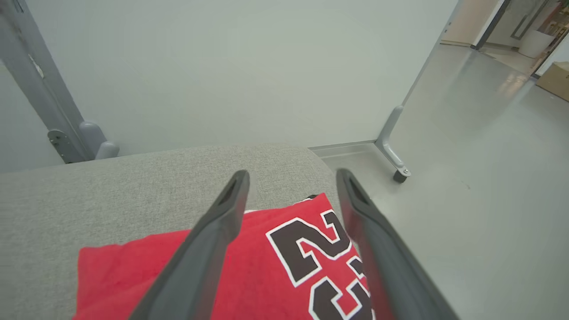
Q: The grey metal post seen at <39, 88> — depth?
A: 417 mm
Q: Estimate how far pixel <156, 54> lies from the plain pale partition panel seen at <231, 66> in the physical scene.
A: 163 mm
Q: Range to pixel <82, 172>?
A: 263 mm
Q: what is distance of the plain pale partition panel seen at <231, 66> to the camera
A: 540 mm
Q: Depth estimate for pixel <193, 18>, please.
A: 443 mm
